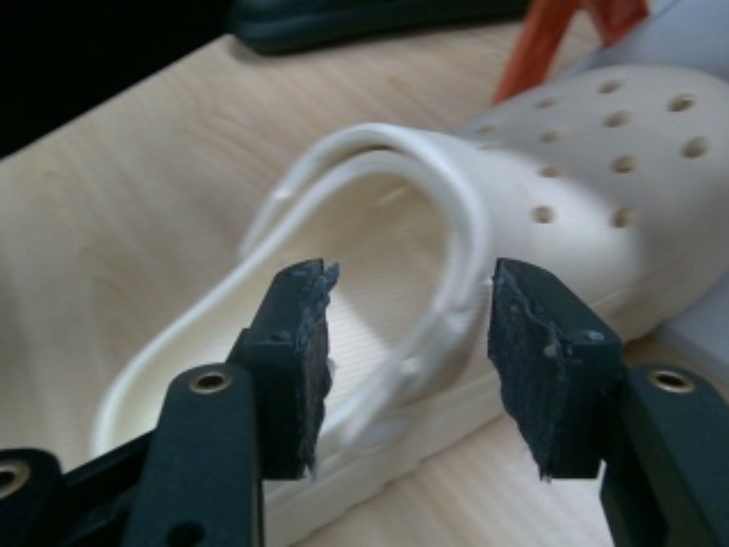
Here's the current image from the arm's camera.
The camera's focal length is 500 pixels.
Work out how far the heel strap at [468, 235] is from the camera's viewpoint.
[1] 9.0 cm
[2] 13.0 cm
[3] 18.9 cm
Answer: [2] 13.0 cm
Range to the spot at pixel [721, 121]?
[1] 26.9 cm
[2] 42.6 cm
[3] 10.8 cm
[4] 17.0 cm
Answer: [4] 17.0 cm
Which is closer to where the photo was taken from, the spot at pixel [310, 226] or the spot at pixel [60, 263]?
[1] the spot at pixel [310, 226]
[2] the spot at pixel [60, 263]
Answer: [1] the spot at pixel [310, 226]
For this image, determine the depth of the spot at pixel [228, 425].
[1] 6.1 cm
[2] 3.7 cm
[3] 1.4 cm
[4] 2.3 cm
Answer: [1] 6.1 cm
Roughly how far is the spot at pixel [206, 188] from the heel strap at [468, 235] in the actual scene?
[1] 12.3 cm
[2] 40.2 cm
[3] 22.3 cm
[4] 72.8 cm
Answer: [3] 22.3 cm
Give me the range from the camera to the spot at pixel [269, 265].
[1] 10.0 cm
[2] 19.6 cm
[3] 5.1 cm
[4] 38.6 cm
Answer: [2] 19.6 cm
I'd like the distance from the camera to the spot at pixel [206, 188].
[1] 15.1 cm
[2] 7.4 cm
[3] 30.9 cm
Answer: [3] 30.9 cm
